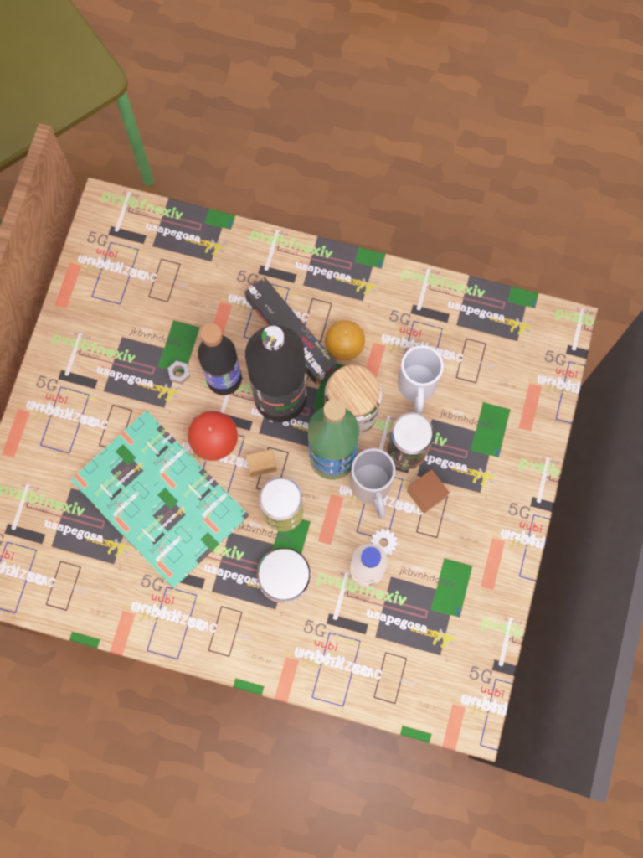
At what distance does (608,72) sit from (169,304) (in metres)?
1.616

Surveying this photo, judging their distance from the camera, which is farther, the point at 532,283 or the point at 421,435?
the point at 532,283

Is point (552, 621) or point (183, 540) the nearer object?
point (183, 540)

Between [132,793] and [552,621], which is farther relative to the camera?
[132,793]

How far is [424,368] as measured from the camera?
1862mm

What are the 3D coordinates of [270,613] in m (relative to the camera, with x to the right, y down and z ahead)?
(-0.080, 0.293, 1.767)

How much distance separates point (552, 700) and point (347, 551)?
15.68 inches

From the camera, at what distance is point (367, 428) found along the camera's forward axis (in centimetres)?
181.0

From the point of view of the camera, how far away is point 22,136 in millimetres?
2370

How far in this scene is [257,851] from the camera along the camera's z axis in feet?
8.057

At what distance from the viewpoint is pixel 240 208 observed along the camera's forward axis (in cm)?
283.0

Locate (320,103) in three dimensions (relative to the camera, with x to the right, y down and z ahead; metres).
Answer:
(-0.003, -0.847, 2.902)

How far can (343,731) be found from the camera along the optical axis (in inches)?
99.15

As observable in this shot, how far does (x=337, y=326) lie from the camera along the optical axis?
1824 millimetres

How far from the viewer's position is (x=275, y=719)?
2524 mm

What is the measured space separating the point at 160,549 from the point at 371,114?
1551 millimetres

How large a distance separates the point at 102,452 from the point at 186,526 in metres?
0.186
